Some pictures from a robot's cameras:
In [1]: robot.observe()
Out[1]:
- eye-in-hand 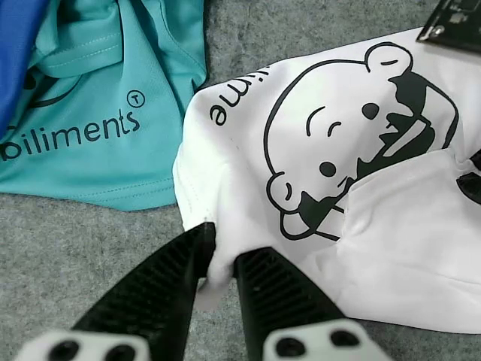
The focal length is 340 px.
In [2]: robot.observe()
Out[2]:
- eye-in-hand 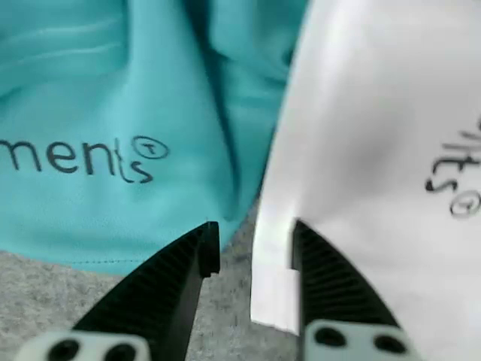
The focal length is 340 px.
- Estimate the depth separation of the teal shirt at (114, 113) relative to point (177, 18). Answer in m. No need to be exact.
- 0.02 m
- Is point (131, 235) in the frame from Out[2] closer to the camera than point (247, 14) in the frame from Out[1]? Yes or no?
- yes
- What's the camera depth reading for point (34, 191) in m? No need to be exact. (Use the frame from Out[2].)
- 0.13 m
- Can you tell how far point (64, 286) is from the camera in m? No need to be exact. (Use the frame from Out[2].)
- 0.17 m
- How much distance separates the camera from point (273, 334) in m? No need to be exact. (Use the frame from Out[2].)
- 0.19 m
